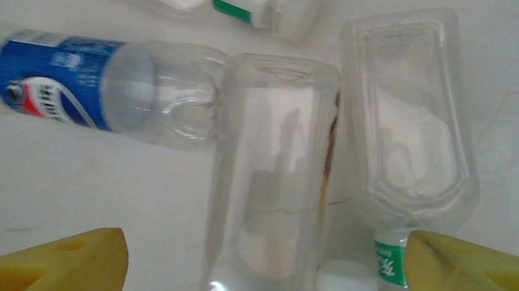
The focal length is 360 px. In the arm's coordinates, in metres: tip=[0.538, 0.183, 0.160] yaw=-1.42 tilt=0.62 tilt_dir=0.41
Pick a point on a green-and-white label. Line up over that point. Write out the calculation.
Green-and-white label: pixel (389, 255)
Going straight down, the gripper lands at: (297, 207)
Offset right in the image: about 0.045 m
Offset up in the image: about -0.023 m
Image right, in the arm's axes = (cos(yaw), sin(yaw)) = (cos(-1.42), sin(-1.42)) = (0.150, -0.989)
Image up, in the arm's axes = (-sin(yaw), cos(yaw)) = (0.989, 0.150)
Move = offset right * image right + offset up * image up = 0.045 * (0.150, -0.989) + (-0.023) * (0.989, 0.150) = (-0.016, -0.048) m
New position = tip + move = (0.538, 0.183) + (-0.016, -0.048) = (0.522, 0.135) m
Distance to move = sqrt((-0.016)^2 + (-0.048)^2) = 0.051 m
Lined up already (within 0.02 m)? 0.051 >= 0.02, so no
